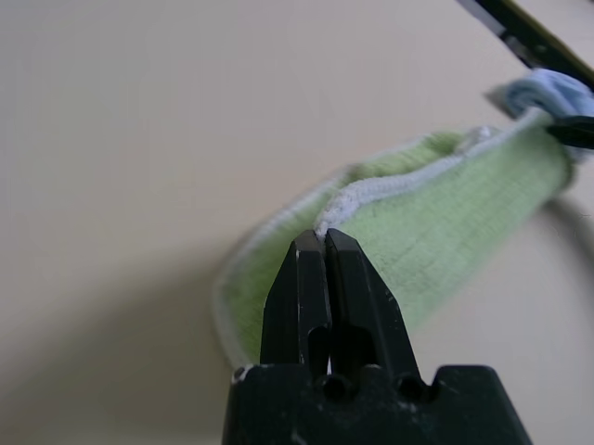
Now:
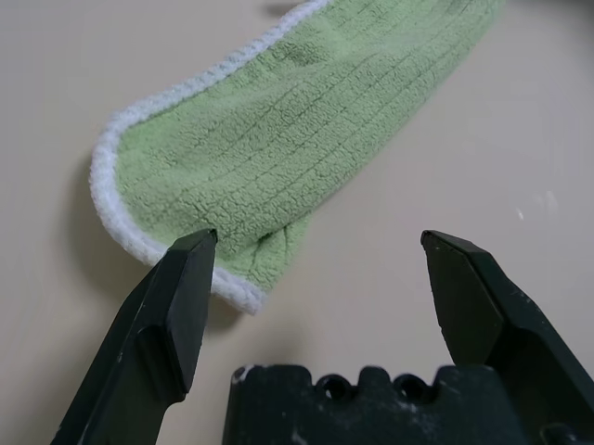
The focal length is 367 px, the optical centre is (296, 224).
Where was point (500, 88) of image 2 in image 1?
[523, 282]
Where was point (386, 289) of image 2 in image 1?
hidden
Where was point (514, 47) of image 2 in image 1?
[538, 253]
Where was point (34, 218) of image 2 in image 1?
[152, 260]
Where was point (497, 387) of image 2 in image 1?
on the gripper
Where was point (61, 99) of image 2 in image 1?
[198, 168]
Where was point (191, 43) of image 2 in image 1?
[306, 160]
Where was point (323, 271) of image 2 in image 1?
hidden
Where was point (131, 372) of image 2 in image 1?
on the gripper
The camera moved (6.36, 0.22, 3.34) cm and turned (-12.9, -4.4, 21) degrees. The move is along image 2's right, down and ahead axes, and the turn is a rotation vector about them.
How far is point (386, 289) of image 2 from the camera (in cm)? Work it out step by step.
Match in image 1: hidden, so can't triangulate
Depth ≈ 17.4 cm
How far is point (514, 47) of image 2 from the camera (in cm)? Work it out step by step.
Match in image 1: (538, 253)
Lens distortion: small
Without the rotation = (538, 253) rotated by (12.9, 4.4, -21) degrees = (568, 68)
Shift in x = 568 − 514 = 54 px
Pixels from centre = 568 − 296 = 272 px
Depth = (focal length × move right − pixels from centre × move ahead) ÷ shift = (367 × 6.36 − 272 × 3.34) ÷ 54 = (2334.12 − 908.48) ÷ 54 = 1425.64 ÷ 54 = 26.4 cm
